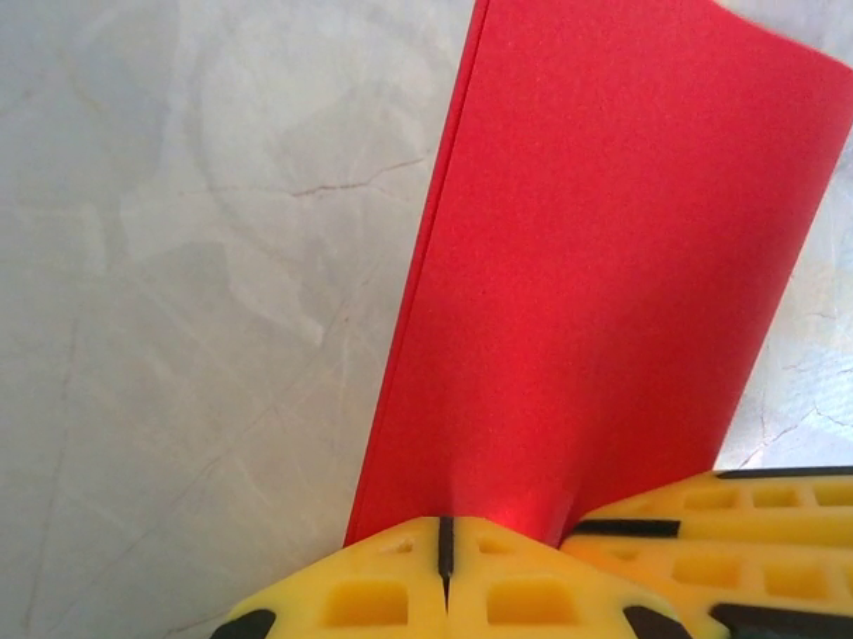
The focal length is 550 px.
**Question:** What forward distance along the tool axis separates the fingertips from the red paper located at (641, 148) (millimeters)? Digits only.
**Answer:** 25

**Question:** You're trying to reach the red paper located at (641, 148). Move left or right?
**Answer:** right

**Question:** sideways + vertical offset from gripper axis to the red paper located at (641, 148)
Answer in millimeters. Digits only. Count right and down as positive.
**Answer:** (32, -61)

